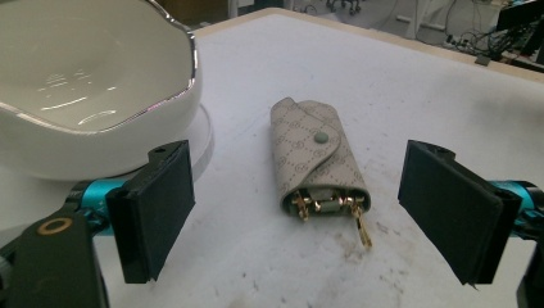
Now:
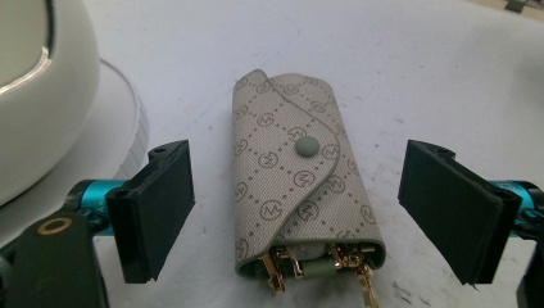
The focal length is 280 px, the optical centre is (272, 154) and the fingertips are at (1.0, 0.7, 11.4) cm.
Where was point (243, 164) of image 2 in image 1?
[282, 148]
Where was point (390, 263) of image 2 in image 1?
[375, 212]
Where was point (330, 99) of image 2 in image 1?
[335, 116]
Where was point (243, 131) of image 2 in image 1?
[280, 131]
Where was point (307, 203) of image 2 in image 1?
[322, 167]
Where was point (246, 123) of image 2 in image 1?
[283, 127]
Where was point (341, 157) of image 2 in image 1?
[342, 145]
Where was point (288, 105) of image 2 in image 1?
[308, 117]
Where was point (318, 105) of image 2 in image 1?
[328, 119]
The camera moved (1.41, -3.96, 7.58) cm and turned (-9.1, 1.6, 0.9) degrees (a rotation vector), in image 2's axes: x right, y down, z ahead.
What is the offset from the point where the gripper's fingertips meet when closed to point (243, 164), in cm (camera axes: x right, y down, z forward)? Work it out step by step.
Match in image 1: (282, 148)
Lens distortion: small
Without the rotation = (282, 148) rotated by (9.1, -1.6, -0.9) degrees = (274, 103)
Disparity in y = 103 - 164 = -61 px
Pixels from centre = 103 - 154 = -51 px
Depth = (focal length * move down - pixels from centre * move ahead) / disparity = (280 * (-3.96) - (-51) * 7.58) / (-61) = (-1108.8 - (-386.58)) / (-61) = -722.22 / (-61) = 11.8 cm
Right of the camera = (x - centre x) * depth / focal length = (243 - 272) * 11.8 / 280 = -1.2 cm
Down from the camera = (y - centre y) * depth / focal length = (164 - 154) * 11.8 / 280 = 0.4 cm
From the fingertips = (right, down, depth) - fingertips = (-1.2, 0.4, 11.8) - (1.0, 0.7, 11.4) = (-2.2, -0.3, 0.4) cm
Between the fingers? maybe
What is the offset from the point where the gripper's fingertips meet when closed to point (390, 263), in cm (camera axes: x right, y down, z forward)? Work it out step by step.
Match in image 1: (375, 212)
Lens distortion: small
Without the rotation = (375, 212) rotated by (9.1, -1.6, -0.9) degrees = (365, 165)
Disparity in y = 165 - 263 = -98 px
Pixels from centre = 165 - 154 = 11 px
Depth = (focal length * move down - pixels from centre * move ahead) / disparity = (280 * (-3.96) - 11 * 7.58) / (-98) = (-1108.8 - 83.38) / (-98) = -1192.18 / (-98) = 12.2 cm
Right of the camera = (x - centre x) * depth / focal length = (390 - 272) * 12.2 / 280 = 5.1 cm
Down from the camera = (y - centre y) * depth / focal length = (263 - 154) * 12.2 / 280 = 4.7 cm
From the fingertips = (right, down, depth) - fingertips = (5.1, 4.7, 12.2) - (1.0, 0.7, 11.4) = (4.1, 4.0, 0.8) cm
Between the fingers? no
